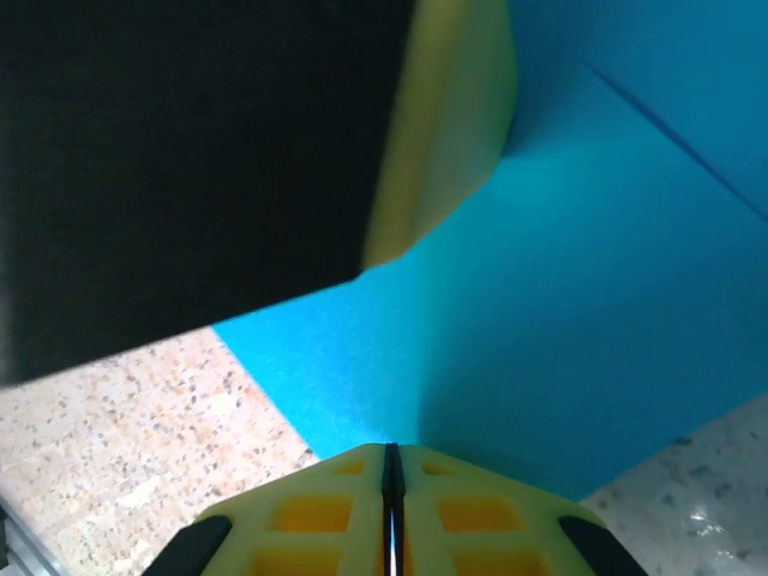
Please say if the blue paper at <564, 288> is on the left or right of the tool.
right
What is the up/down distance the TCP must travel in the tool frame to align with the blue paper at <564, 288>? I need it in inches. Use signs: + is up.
1.5
